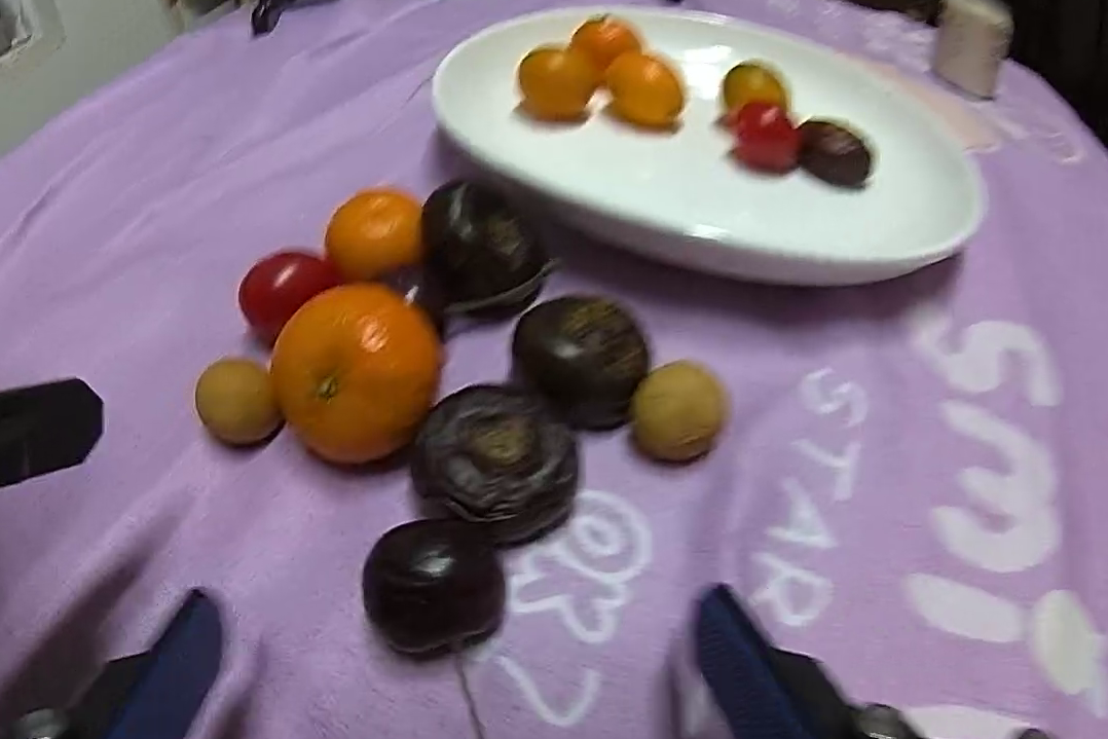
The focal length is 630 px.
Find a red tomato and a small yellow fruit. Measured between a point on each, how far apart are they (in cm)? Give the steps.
Red tomato: at (285, 281), depth ≈ 19.1 cm
Small yellow fruit: at (239, 411), depth ≈ 16.7 cm
Gap across the image ≈ 4.2 cm
Depth gap = 19.1 - 16.7 = 2.4 cm
Straight-line distance = √(gap across the image² + depth gap²) = √(4.2² + 2.4²) = 4.8 cm
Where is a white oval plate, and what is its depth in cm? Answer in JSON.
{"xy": [667, 197], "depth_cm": 23.1}
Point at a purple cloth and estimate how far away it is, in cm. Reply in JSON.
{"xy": [987, 480], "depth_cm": 14.5}
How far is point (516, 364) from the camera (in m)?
0.173
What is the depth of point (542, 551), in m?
0.151
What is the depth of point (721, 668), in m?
0.096
